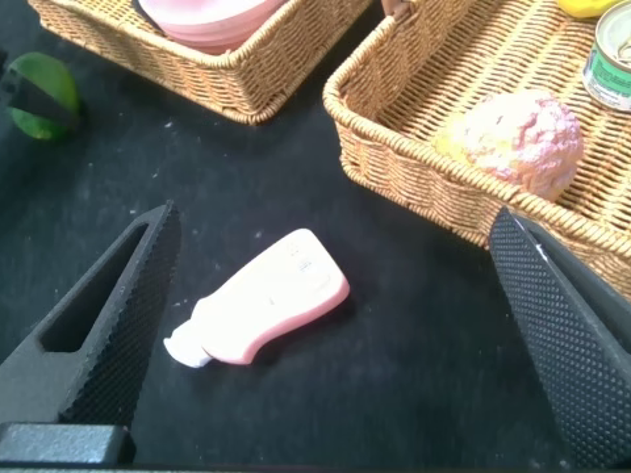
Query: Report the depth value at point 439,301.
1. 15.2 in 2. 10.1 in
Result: 2
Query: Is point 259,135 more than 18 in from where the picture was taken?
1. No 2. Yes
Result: 1
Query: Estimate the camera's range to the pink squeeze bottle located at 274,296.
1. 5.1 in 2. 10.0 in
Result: 2
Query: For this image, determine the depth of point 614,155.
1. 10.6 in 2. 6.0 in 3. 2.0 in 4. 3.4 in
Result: 1
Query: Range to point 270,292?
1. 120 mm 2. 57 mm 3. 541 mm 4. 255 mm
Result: 4
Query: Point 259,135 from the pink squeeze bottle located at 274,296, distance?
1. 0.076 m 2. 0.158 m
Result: 2
